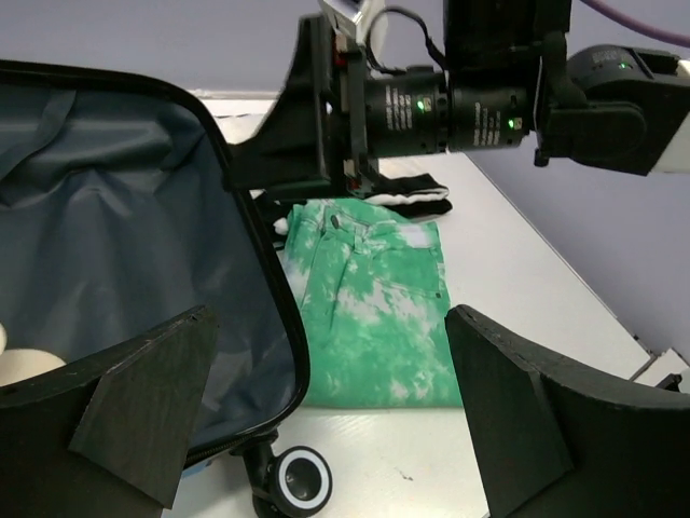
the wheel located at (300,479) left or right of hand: left
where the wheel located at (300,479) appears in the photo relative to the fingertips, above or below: below
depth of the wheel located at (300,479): 35 cm
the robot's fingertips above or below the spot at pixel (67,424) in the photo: above
